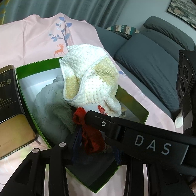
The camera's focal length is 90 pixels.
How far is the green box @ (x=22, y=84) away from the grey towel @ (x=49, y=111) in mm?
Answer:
They're about 152 mm apart.
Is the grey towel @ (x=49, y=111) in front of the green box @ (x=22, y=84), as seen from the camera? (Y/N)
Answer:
Y.
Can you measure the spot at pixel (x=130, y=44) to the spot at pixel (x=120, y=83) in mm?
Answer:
It's about 449 mm.
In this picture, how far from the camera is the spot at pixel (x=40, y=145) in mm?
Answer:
130 mm or so.
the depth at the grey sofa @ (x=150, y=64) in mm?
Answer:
Close to 543 mm.
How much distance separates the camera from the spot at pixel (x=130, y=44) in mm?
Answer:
Roughly 626 mm.
